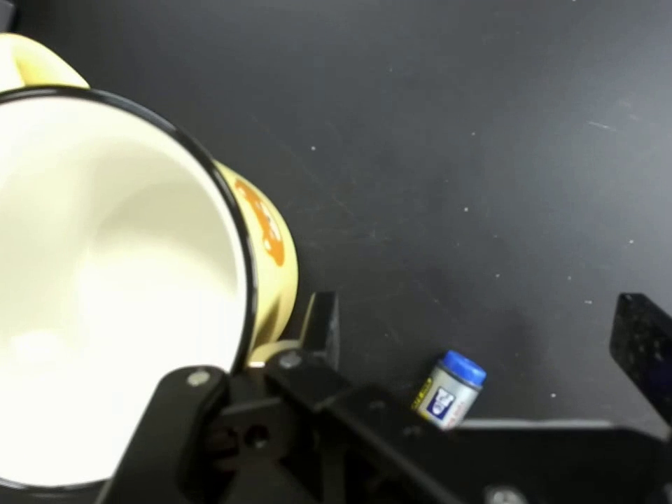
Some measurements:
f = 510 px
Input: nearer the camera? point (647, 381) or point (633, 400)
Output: point (647, 381)
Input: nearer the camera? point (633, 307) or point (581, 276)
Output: point (633, 307)
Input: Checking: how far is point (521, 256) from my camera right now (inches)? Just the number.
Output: 7.8
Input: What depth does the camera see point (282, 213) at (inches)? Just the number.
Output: 8.2
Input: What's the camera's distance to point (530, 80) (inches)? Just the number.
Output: 7.8
